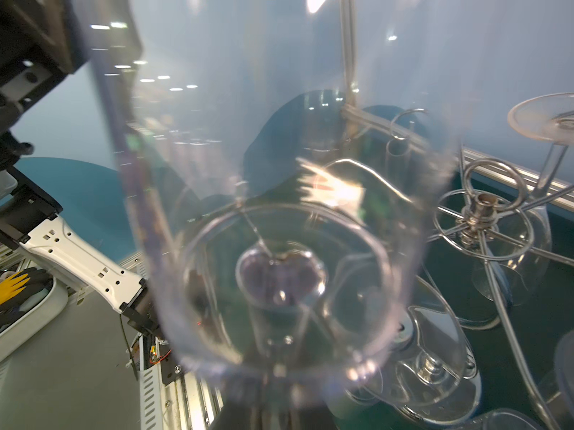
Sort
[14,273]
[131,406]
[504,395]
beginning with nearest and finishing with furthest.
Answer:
[504,395]
[131,406]
[14,273]

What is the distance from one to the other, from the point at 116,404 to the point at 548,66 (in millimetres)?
960

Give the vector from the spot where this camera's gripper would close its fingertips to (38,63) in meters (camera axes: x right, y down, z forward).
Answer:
(-0.134, -0.125, 0.024)

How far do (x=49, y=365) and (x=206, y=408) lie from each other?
0.438m

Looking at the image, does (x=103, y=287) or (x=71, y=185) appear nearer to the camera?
(x=103, y=287)

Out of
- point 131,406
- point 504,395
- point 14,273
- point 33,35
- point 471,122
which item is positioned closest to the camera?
point 33,35

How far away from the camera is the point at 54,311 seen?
0.628 meters

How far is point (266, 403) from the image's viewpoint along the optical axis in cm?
6.6

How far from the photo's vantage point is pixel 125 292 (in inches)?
16.65

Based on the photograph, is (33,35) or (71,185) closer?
(33,35)

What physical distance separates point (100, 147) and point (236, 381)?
0.689 meters

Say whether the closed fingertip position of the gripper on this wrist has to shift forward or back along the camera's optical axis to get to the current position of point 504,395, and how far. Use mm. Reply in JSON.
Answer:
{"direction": "forward", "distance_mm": 277}

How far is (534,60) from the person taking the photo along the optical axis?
1.408ft

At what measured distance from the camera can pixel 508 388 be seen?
37.9cm

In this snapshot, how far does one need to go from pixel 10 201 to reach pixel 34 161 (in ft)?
0.927

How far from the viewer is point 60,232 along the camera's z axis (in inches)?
14.71

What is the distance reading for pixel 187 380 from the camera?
470 mm

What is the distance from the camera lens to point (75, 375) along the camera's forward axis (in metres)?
0.526

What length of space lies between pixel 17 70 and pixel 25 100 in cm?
1.5

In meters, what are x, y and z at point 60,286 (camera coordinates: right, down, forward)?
(-0.640, 0.187, 0.647)

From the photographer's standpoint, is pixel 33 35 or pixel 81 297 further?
pixel 81 297

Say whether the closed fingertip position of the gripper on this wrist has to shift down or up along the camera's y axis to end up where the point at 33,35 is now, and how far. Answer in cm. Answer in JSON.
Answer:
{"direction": "up", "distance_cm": 13.6}

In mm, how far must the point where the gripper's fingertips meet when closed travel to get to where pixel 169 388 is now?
504

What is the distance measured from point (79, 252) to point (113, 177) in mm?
283

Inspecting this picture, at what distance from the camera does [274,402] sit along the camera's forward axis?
0.067m

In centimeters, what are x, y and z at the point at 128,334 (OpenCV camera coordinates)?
(-37.4, 26.1, 56.1)

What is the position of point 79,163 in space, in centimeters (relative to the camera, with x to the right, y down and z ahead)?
(-51.7, -12.0, 55.2)
